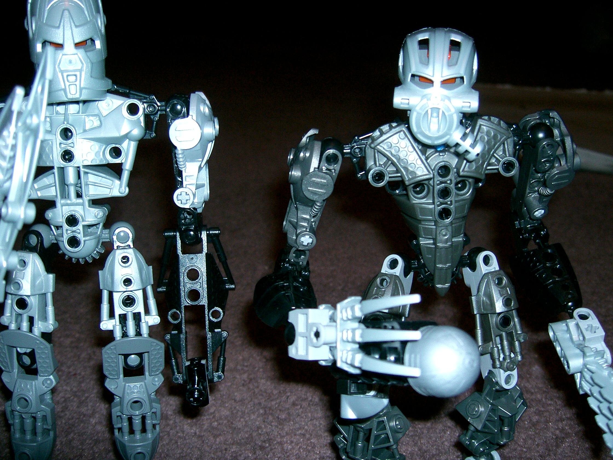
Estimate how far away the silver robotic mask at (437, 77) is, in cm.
25.4
